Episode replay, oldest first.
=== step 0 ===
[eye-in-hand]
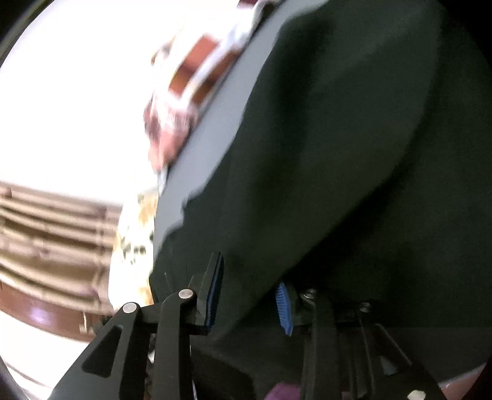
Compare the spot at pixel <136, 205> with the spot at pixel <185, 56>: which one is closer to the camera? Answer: The spot at pixel <185, 56>
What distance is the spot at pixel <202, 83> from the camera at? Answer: Approx. 35.4 cm
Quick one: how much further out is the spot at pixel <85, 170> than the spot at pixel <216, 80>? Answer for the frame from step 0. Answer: Approx. 40.7 cm
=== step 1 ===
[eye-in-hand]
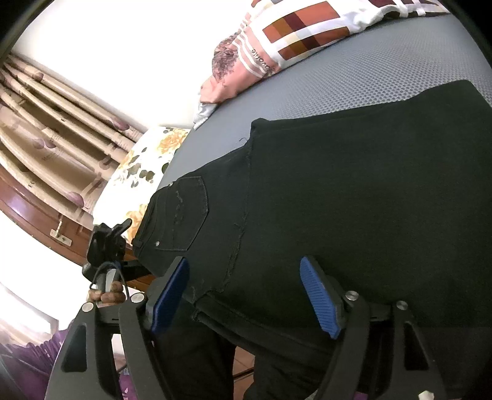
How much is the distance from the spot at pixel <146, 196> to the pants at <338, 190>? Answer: Approx. 76.4 cm
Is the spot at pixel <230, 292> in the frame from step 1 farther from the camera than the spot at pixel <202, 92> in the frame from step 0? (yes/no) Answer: No
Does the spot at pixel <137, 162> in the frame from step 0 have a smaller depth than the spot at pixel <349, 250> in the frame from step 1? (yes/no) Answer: No
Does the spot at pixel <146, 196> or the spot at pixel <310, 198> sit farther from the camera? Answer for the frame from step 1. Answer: The spot at pixel <146, 196>
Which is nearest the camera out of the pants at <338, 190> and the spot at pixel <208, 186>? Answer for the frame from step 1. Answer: The pants at <338, 190>
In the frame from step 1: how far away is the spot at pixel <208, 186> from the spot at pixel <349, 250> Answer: Approx. 19.5 cm
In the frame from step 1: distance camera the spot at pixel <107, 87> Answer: Approx. 72.9 cm
